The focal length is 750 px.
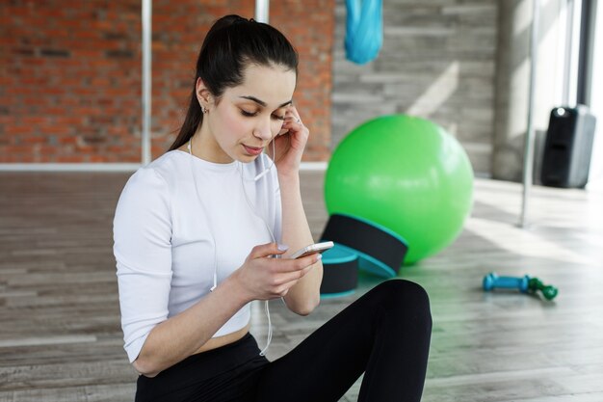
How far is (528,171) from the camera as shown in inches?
191

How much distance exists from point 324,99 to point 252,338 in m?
6.86

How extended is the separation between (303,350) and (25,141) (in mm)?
6796

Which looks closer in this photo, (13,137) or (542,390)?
(542,390)

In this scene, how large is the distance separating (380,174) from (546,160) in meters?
4.07

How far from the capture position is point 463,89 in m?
8.09

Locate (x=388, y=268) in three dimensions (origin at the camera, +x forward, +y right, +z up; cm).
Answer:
(337, 39, -30)

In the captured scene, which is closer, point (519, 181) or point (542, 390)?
point (542, 390)

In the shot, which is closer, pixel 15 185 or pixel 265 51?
pixel 265 51

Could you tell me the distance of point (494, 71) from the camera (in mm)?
7988

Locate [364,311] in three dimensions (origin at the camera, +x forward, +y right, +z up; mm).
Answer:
(1398, 118, -207)

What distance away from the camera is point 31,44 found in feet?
24.5

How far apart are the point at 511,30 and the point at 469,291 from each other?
5.09 metres

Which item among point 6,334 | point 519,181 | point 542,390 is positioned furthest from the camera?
point 519,181

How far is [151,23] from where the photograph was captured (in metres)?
7.77

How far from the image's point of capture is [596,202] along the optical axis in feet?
19.8

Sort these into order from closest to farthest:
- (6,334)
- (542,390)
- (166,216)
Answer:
(166,216)
(542,390)
(6,334)

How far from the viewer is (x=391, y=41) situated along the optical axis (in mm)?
8109

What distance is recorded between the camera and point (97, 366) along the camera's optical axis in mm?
2262

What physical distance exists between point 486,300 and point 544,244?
1.37 m

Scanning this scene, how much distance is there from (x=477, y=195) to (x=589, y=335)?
3.93 meters

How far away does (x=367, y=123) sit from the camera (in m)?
3.65

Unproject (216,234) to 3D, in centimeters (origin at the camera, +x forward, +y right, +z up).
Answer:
(141, -16, -6)
